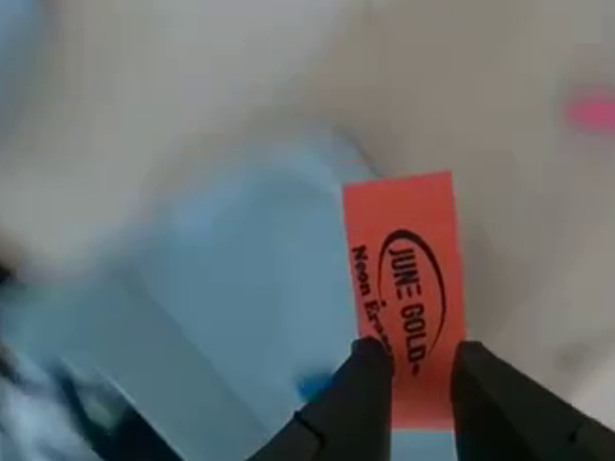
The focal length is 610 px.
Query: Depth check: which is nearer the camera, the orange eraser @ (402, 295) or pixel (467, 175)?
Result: the orange eraser @ (402, 295)
